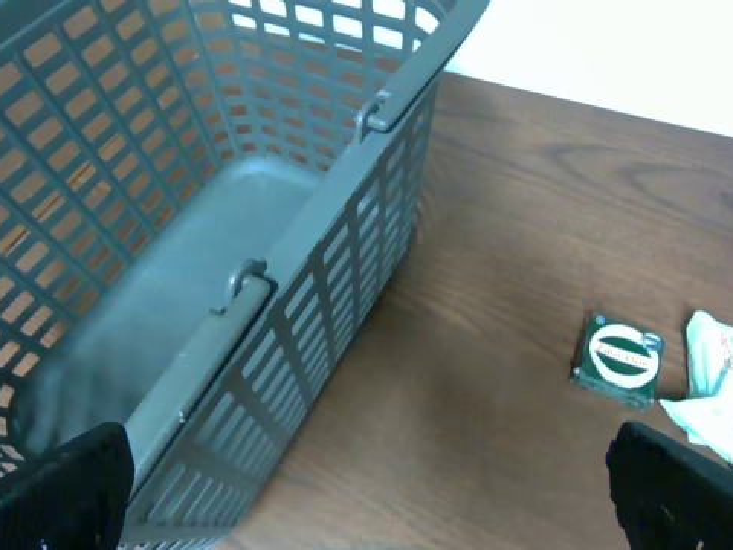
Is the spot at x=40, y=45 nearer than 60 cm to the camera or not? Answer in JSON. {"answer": true}
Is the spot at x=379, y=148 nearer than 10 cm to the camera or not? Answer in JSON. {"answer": false}
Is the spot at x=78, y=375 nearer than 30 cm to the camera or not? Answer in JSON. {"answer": false}
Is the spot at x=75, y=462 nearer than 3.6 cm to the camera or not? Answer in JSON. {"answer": false}
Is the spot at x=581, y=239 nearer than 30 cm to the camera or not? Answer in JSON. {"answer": false}
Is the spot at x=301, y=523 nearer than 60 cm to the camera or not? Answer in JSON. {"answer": true}
